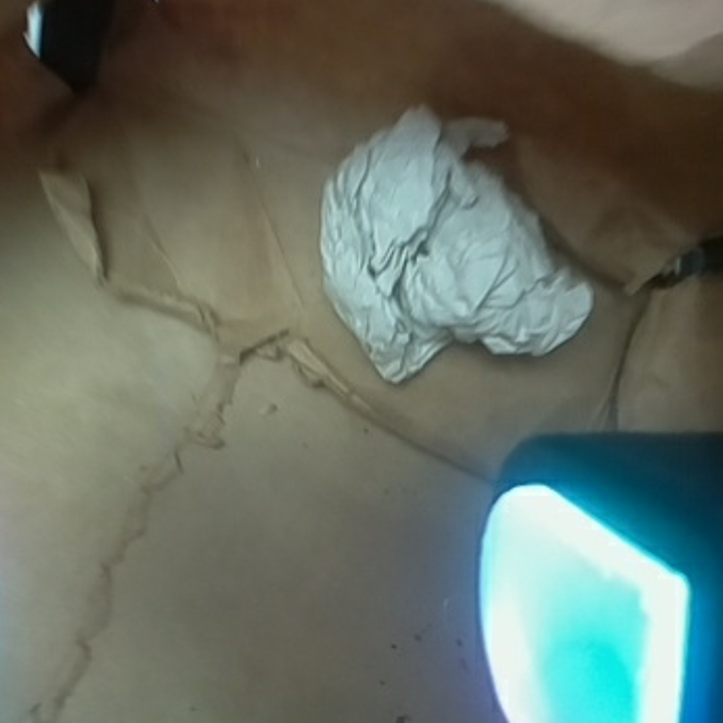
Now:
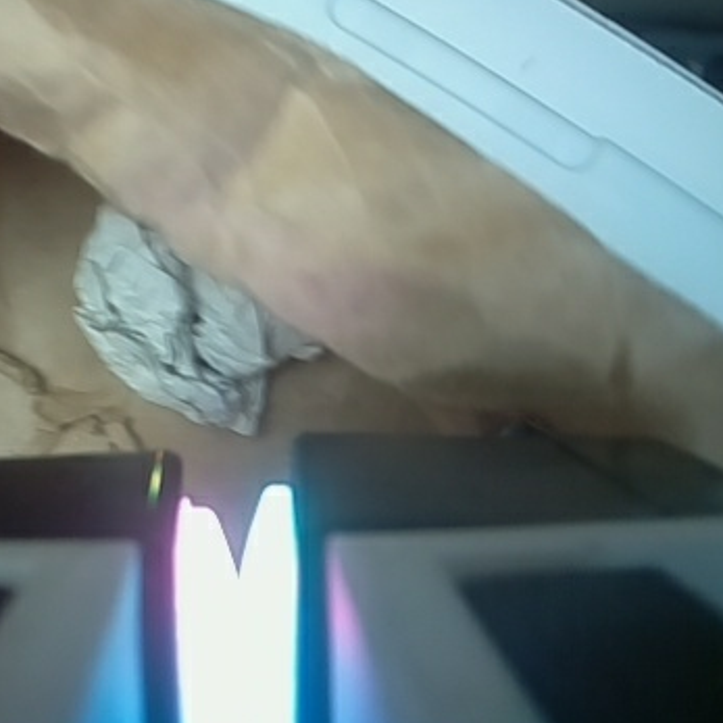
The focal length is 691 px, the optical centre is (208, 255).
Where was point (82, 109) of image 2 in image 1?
out of view
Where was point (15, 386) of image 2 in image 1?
[188, 330]
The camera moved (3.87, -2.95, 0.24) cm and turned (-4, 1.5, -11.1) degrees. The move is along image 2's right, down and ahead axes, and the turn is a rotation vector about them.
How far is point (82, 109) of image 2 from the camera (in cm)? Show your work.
In image 1: out of view, so can't triangulate
Depth by eye ≈ 7.1 cm
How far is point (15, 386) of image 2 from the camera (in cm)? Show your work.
In image 1: (188, 330)
Lens distortion: small
Without the rotation = (188, 330) rotated by (4, -1.5, 11.1) degrees = (161, 275)
Parallax in x = 161 - 15 = 146 px
Pixels from centre = 161 - 208 = -47 px
Depth = (focal length · move right - pixels from centre · move ahead) / parallax = (691 · 3.87 - (-47) · 0.24) / 146 = (2674.17 - (-11.28)) / 146 = 2685.45 / 146 = 18.4 cm
